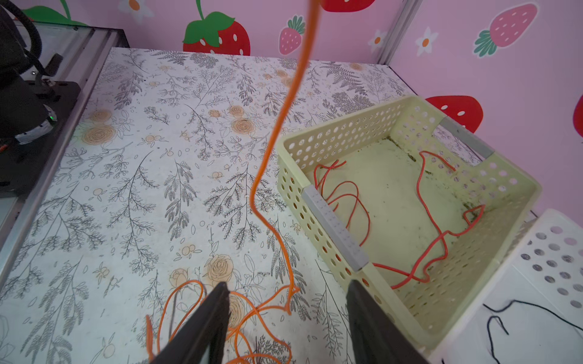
**Question:** Someone sees this photo directly on a screen. Which half, right or left, should they look at to find the part of the floral table cover at 144,221?
A: right
B: left
**Answer:** B: left

**Question:** Suppose a toy car drives from the floral table cover at 144,221 straight to the photo's right side. Does it have to cross the middle of the photo?
A: yes
B: no
**Answer:** A: yes

**Question:** With pixel x increasing to the right, is the basket at 379,137's x-coordinate minus the image centre's x negative or positive?
A: negative
B: positive
**Answer:** B: positive

